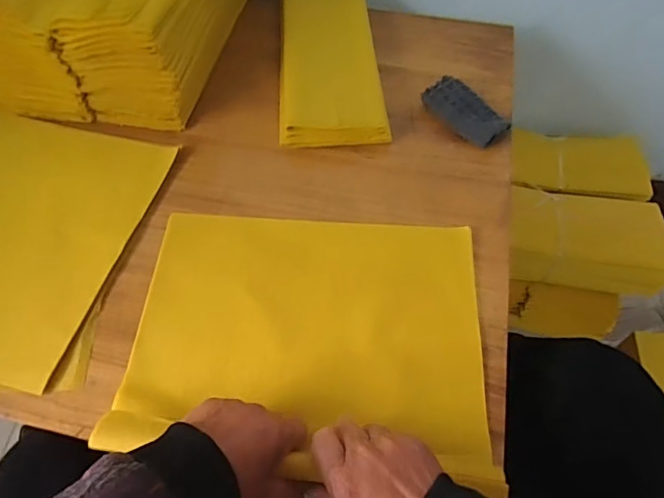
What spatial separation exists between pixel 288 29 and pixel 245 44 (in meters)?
0.086

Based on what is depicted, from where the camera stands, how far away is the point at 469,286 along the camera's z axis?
472mm

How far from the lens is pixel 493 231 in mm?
512

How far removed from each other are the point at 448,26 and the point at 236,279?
498 millimetres

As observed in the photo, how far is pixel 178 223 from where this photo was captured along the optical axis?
51.6 cm

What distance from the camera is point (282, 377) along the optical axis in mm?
435

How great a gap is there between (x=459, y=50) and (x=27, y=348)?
635mm

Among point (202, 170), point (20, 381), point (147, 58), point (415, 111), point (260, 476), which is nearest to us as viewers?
point (260, 476)

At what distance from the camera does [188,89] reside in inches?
22.73

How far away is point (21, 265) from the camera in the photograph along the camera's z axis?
1.551ft

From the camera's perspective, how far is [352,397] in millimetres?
425

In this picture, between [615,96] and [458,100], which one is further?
[615,96]

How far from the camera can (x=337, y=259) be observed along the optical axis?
48.0cm

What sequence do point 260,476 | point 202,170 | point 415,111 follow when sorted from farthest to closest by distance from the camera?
point 415,111 > point 202,170 > point 260,476

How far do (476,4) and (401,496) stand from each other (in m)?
1.078

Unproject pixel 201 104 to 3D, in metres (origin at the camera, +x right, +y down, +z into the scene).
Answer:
(-0.170, -0.187, 0.612)

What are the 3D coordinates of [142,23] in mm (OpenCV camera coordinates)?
(-196, -233, 486)

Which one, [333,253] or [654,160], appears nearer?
[333,253]

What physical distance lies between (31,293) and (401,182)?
402mm

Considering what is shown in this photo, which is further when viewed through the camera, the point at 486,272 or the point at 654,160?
the point at 654,160

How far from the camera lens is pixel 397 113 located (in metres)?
0.610

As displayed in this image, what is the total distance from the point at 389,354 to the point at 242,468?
168 millimetres

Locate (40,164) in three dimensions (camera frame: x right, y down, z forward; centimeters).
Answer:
(-34.5, -9.9, 55.1)
